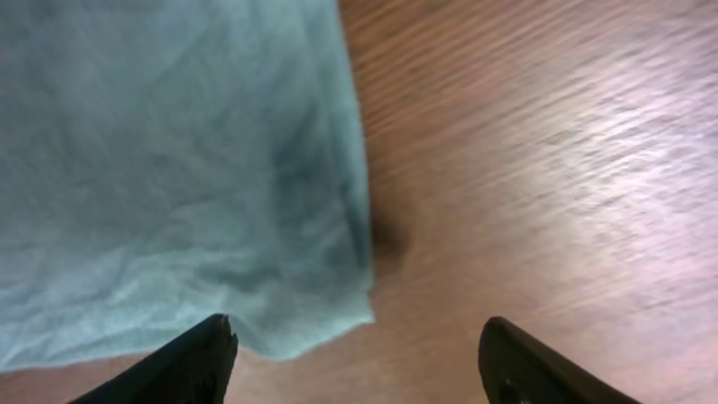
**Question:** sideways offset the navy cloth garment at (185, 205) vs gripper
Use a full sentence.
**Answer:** To line the gripper up with the navy cloth garment at (185, 205), it needs to move 5.3 centimetres left.

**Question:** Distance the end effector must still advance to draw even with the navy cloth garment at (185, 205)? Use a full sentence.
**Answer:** Looking down the gripper's axis, the fingertips are behind the navy cloth garment at (185, 205) by 3.0 centimetres.

